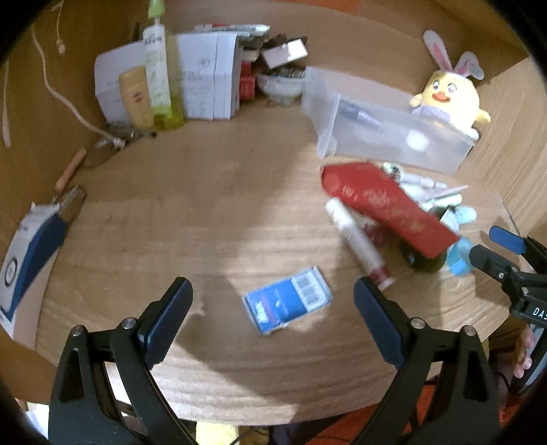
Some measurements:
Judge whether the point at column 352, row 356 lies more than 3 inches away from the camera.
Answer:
Yes
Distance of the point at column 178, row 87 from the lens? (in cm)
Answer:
I'd say 23.3 centimeters.
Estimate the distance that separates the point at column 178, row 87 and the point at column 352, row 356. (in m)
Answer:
About 0.356 meters apart.
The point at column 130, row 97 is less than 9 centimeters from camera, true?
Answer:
No
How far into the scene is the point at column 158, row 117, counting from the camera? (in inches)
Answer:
Close to 9.4 inches.
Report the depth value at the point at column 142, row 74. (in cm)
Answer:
I'd estimate 18.6 centimeters.
